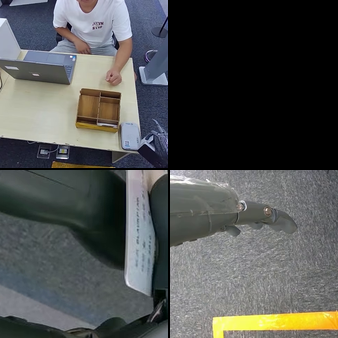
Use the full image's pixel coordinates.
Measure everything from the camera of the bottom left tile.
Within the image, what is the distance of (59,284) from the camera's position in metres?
1.490

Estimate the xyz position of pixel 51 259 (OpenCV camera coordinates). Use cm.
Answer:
(-11.4, 2.2, 137.1)

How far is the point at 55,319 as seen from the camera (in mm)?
1686

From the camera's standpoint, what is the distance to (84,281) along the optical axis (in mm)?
1469

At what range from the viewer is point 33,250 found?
133.9 centimetres

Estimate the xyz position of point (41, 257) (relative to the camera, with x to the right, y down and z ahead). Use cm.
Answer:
(-15.1, 1.3, 136.2)

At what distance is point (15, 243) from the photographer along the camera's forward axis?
1.313 metres

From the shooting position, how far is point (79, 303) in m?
1.588

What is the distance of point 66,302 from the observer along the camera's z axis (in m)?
1.581

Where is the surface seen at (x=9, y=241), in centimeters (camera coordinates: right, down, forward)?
(-25.4, -4.4, 130.5)

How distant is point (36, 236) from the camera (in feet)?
4.205

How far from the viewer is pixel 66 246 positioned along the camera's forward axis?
4.328 ft

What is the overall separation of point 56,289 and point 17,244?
292mm
